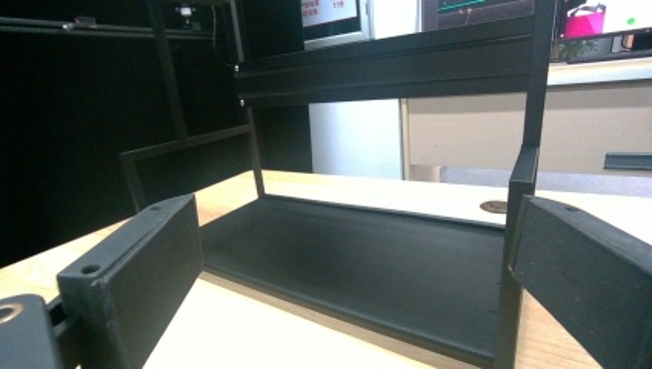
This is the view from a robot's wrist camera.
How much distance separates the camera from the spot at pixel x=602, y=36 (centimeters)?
142.8

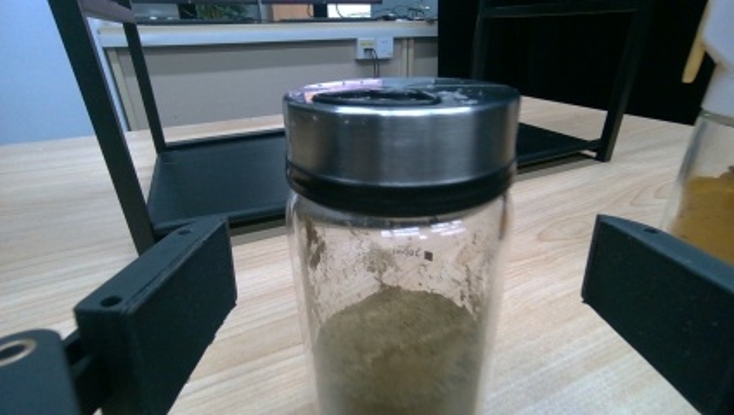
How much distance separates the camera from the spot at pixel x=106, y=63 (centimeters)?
127.3

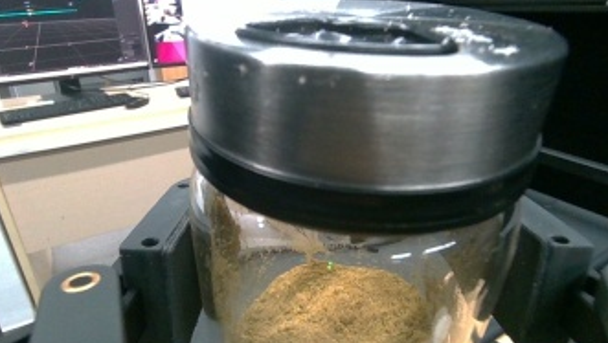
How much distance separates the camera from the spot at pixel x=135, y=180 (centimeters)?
140.5

